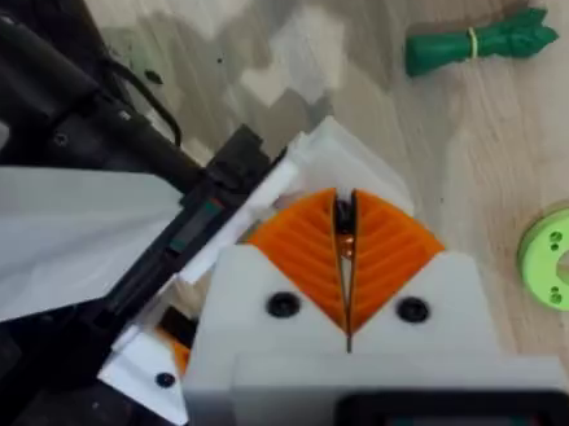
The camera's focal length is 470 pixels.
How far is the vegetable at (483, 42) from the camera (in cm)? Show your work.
True size ≈ 9.6 cm
Edges: (404, 61), (548, 27)
Apparent size = √((548 − 404)² + (61 − 27)²) = 148 px
Distance from the camera = focal length × true size / apparent size = 470 × 9.6 / 148 = 30.5 cm
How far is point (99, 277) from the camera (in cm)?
18.3
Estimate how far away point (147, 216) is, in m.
0.174
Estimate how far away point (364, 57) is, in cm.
35.2
